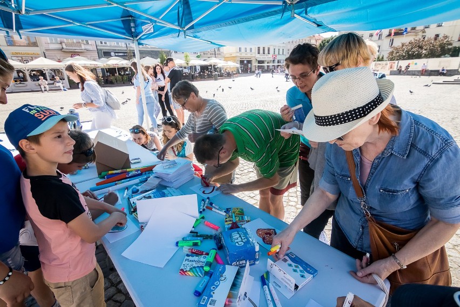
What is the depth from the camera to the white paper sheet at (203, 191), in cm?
191.3
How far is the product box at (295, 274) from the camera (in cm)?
104.1
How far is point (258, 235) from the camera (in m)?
1.42
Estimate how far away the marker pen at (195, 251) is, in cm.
120.4
